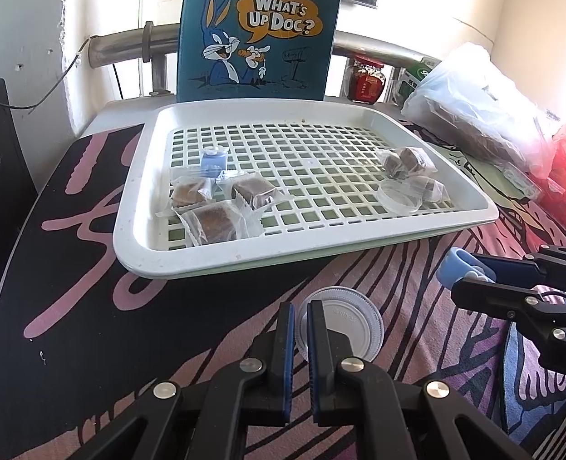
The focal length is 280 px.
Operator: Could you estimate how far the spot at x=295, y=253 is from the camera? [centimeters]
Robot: Roughly 14.2 cm.
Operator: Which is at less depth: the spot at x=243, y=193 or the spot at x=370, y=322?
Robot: The spot at x=370, y=322, it seems.
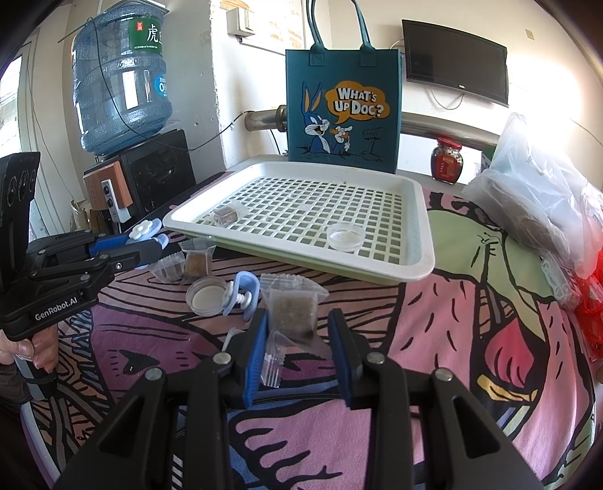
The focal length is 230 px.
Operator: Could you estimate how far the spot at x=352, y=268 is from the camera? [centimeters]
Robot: Roughly 17.9 cm.
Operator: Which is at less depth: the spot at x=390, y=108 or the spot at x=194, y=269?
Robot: The spot at x=194, y=269, it seems.
